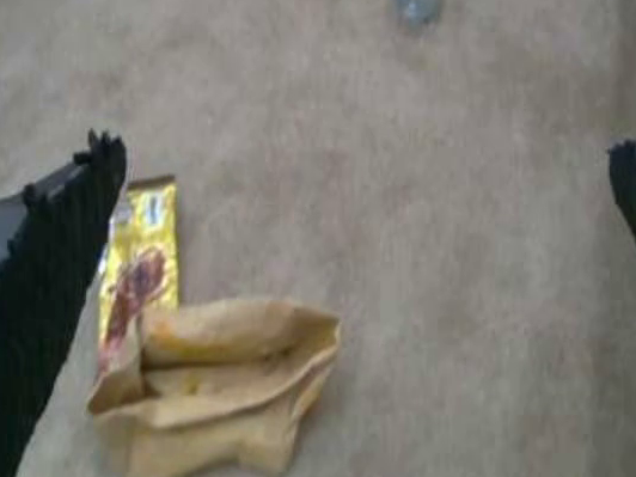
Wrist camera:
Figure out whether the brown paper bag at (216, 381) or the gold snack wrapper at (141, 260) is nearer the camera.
brown paper bag
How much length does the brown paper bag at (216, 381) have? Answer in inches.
6.6
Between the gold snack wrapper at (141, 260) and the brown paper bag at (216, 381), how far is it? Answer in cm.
15.3
